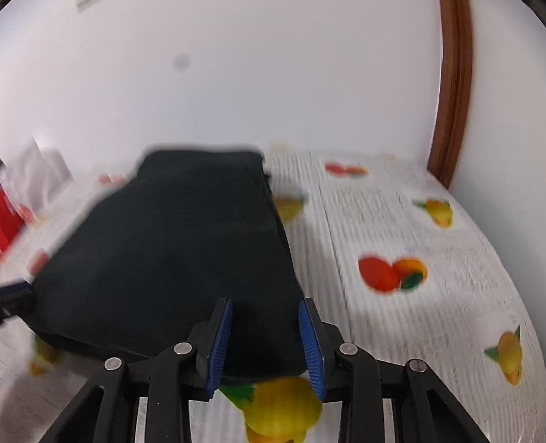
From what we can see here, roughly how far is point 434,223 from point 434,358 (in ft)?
0.711

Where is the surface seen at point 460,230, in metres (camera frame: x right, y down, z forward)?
(0.293, 0.005, 0.285)

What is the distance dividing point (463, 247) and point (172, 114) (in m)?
0.583

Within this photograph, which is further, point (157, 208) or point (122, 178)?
point (122, 178)

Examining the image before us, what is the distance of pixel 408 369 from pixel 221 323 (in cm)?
7.5

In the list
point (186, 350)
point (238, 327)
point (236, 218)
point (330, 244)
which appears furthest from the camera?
point (330, 244)

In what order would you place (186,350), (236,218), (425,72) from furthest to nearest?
1. (425,72)
2. (236,218)
3. (186,350)

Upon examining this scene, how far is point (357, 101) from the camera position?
17.22 inches

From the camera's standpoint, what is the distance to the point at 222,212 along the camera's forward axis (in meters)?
0.190

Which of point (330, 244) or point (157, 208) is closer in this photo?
point (157, 208)

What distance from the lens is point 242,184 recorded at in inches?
8.83

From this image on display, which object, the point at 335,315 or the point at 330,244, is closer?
the point at 335,315

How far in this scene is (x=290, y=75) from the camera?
410mm

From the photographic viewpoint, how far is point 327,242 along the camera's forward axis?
26.7 cm

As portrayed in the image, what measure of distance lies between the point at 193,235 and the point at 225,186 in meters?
0.069

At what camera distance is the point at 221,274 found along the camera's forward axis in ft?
0.463

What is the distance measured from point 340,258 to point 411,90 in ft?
1.472

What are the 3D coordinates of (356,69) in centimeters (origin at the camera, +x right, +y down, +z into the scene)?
(17.4, -31.8, 39.7)

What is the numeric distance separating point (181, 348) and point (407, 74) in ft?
1.947

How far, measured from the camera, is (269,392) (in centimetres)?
11.4

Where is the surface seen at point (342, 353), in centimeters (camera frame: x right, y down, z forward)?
(2.5, 4.5, 7.0)

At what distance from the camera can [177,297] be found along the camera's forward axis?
0.129 meters

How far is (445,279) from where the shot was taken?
0.214m
